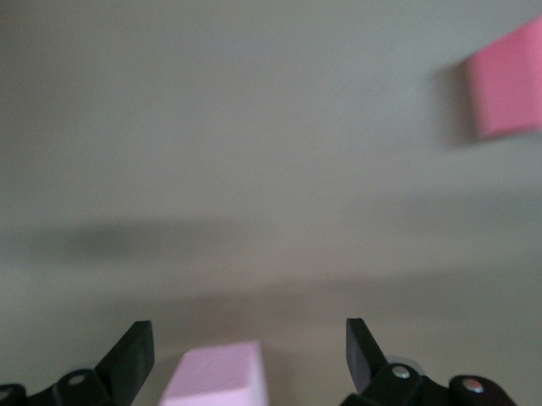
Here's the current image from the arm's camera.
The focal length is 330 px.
- claw alignment to the pale pink cube seen at (218, 374): Left by 1.0 inches, down by 2.2 inches.
- the pale pink cube seen at (218, 374) approach depth from the gripper tips: 1.7 inches.
